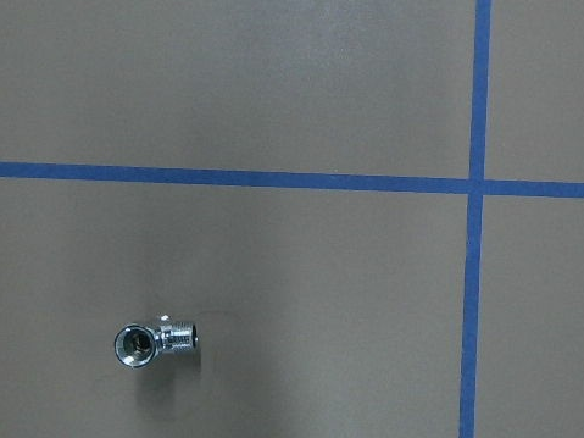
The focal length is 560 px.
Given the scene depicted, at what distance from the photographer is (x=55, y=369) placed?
1.244ft

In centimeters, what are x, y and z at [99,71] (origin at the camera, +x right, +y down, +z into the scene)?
(-12.9, -9.9, 38.7)

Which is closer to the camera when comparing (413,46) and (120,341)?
(120,341)

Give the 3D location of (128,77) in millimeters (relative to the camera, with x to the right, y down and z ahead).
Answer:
(-109, -95, 386)

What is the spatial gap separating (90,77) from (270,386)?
240 millimetres

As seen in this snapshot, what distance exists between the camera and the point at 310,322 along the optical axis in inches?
14.71

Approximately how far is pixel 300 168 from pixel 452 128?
0.105 m

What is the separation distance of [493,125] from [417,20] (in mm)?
86

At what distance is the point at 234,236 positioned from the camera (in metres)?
0.378

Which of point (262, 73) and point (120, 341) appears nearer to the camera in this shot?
point (120, 341)

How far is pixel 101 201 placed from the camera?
383mm

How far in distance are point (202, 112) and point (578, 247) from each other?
26.6 cm

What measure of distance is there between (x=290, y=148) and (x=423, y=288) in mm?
129

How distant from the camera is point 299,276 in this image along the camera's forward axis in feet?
1.232

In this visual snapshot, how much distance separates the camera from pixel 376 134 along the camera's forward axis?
377 mm

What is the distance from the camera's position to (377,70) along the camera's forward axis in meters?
0.379

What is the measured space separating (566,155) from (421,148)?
0.317 feet

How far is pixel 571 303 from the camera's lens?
0.367 meters

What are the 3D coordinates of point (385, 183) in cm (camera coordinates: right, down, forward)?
(6.3, -2.4, 37.6)

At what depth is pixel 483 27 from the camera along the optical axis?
37.7cm
